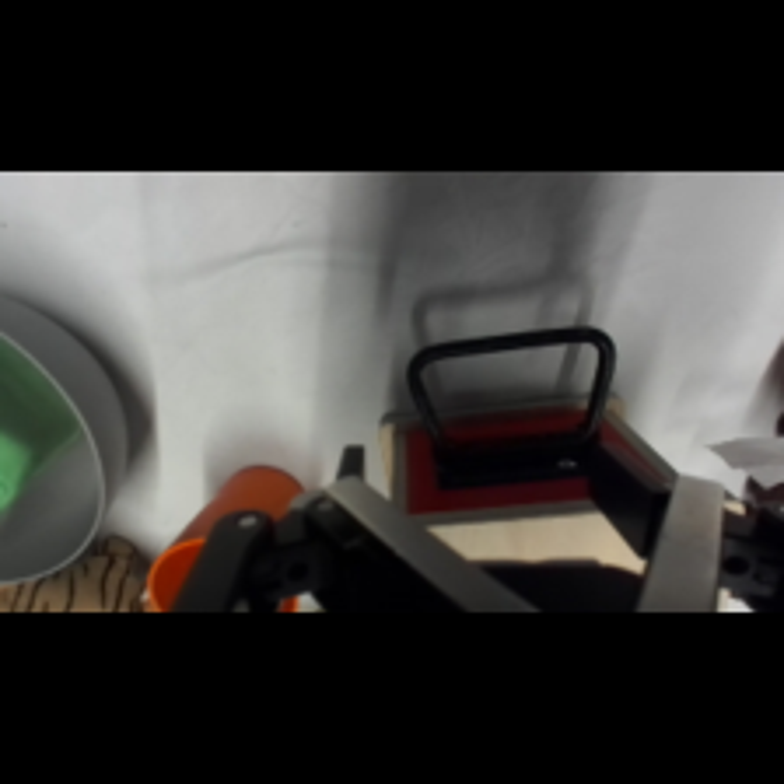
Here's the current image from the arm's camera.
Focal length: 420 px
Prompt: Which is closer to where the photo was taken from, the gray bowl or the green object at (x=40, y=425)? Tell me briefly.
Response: The nearer one is the green object.

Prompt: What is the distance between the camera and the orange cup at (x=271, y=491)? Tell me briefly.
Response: Looks like 266 mm.

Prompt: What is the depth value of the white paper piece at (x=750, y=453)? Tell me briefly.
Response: 229 mm from the camera.

